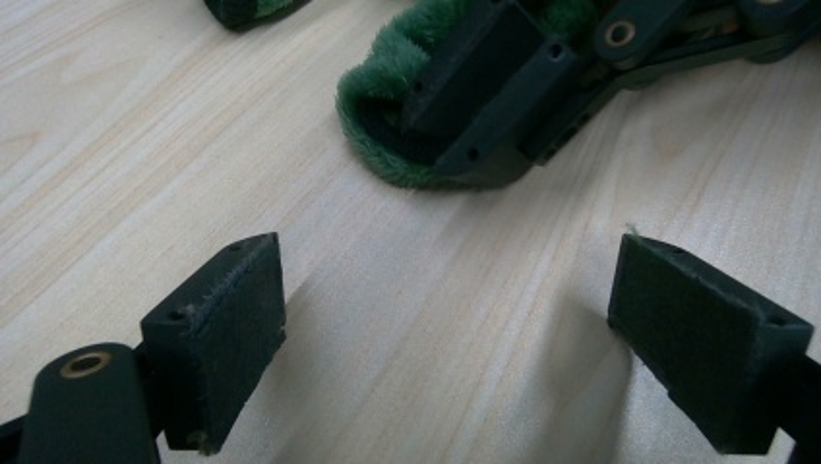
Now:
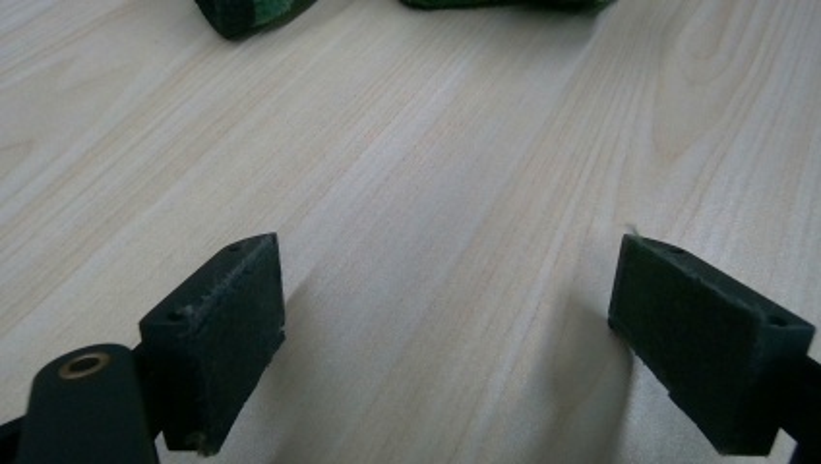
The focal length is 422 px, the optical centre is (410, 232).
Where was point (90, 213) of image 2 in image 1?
[92, 204]
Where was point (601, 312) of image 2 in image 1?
[599, 308]
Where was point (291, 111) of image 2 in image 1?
[293, 106]
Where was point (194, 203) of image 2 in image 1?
[196, 196]
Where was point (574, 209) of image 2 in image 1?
[572, 205]
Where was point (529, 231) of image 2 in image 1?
[527, 226]
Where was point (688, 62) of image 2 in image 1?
hidden
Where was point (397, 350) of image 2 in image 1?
[395, 343]
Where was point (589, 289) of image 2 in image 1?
[586, 284]
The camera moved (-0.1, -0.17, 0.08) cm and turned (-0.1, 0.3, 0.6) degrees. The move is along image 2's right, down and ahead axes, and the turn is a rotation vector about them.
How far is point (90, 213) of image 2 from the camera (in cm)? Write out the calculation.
Same point in image 1: (92, 204)
Lens distortion: small
Without the rotation = (92, 204) rotated by (0.1, -0.3, -0.6) degrees = (88, 207)
Shift in y = 207 - 213 = -6 px, too small to triangulate
Estimated depth ≈ 11.7 cm
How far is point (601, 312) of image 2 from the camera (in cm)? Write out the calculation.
Same point in image 1: (599, 308)
Lens distortion: small
Without the rotation = (599, 308) rotated by (0.1, -0.3, -0.6) degrees = (597, 305)
Shift in y = 305 - 312 = -7 px, too small to triangulate
Estimated depth ≈ 10.5 cm
